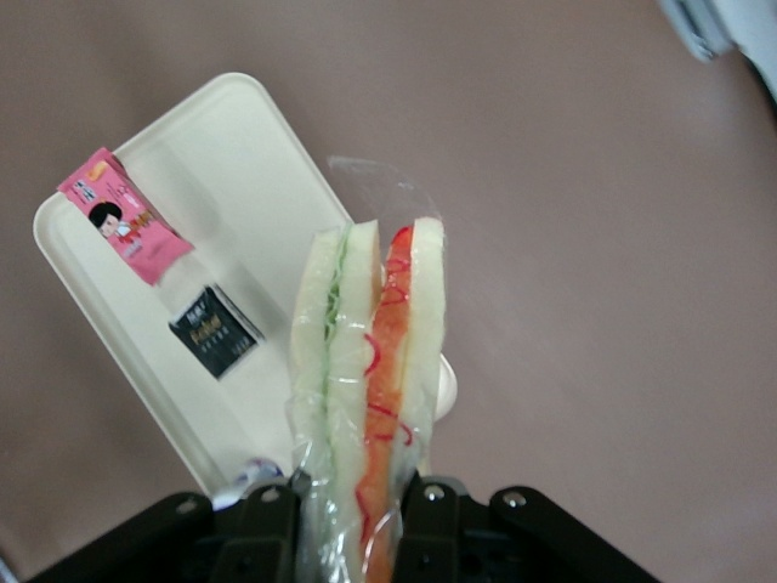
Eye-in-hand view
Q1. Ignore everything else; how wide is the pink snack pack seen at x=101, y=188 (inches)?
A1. 1.9 inches

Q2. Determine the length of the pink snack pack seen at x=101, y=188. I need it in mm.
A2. 115 millimetres

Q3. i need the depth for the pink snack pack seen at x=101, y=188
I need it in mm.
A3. 415 millimetres

